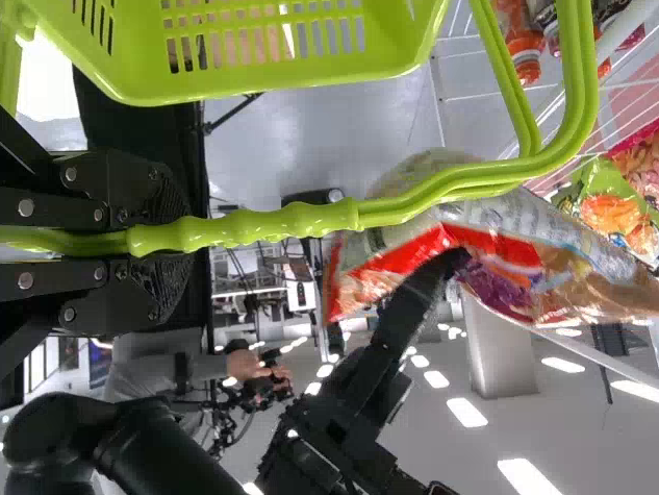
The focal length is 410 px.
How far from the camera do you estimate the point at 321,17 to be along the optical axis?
304 millimetres

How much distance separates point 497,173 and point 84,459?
49.0 centimetres

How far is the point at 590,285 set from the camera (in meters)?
0.199

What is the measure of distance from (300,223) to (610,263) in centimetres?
15.8

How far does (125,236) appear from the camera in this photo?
137 millimetres

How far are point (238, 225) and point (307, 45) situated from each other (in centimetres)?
21.5

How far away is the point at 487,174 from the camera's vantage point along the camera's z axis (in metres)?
0.154

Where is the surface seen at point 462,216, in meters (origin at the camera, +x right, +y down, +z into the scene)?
(0.066, -0.016, 0.204)

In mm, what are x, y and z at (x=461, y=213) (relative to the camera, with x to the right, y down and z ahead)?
(66, -17, 203)

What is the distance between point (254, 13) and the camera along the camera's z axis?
0.300 m

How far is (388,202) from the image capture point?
0.154 m

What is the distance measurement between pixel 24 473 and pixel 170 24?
456 mm

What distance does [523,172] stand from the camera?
0.153 m

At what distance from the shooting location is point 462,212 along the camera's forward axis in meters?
0.203

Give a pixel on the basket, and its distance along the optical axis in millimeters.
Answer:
(279, 75), 302 millimeters

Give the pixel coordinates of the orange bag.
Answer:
(518, 257)
